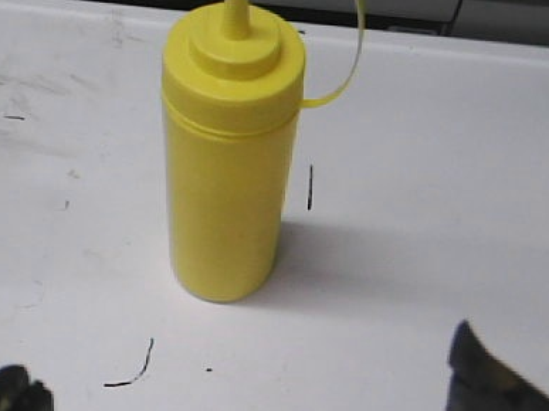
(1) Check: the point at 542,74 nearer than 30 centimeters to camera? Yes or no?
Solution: No.
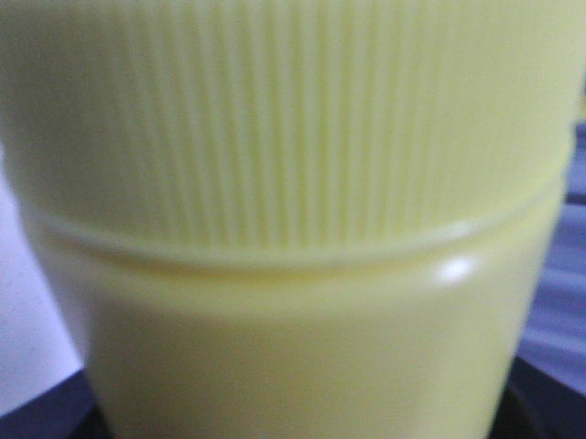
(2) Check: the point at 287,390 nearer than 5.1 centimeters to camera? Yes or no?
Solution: Yes.
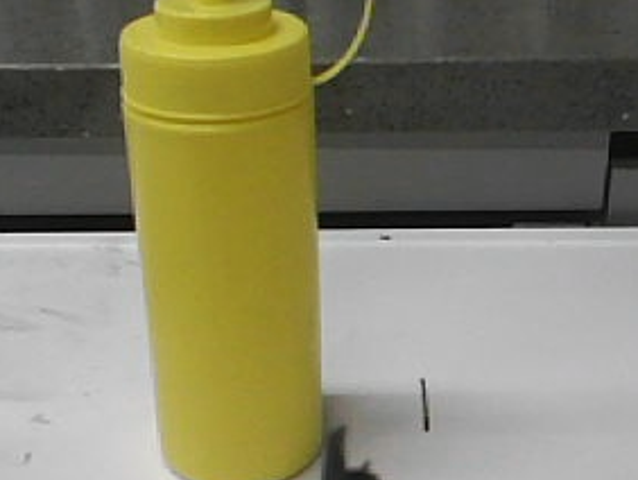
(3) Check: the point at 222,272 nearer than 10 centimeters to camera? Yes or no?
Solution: No.
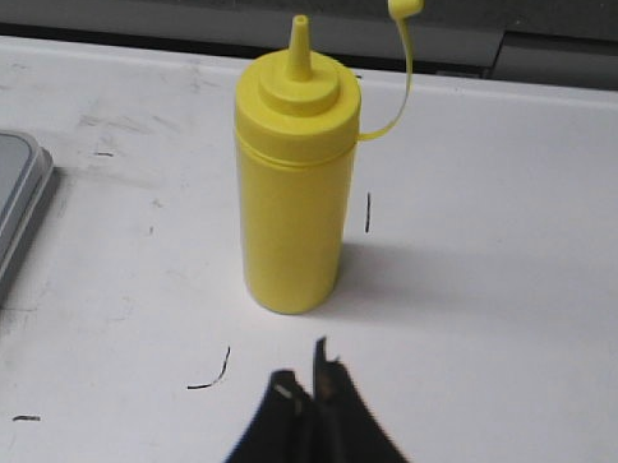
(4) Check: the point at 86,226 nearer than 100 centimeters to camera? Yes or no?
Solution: Yes.
